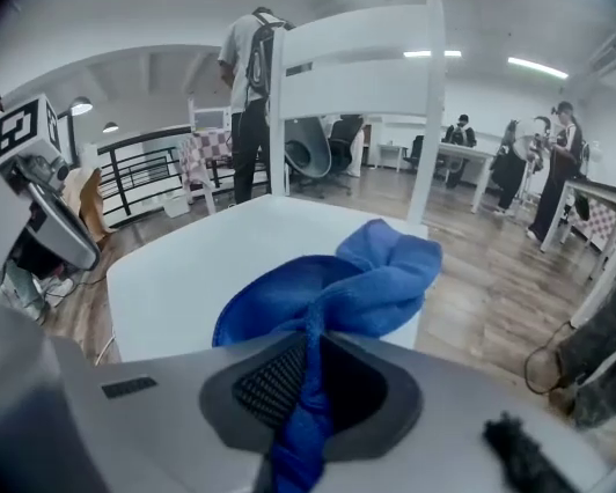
**Estimate the camera's range to the white seat at pixel <188, 266>. Use meters. Use a full sentence.**
The estimated depth of the white seat at pixel <188, 266> from the camera is 0.20 m.

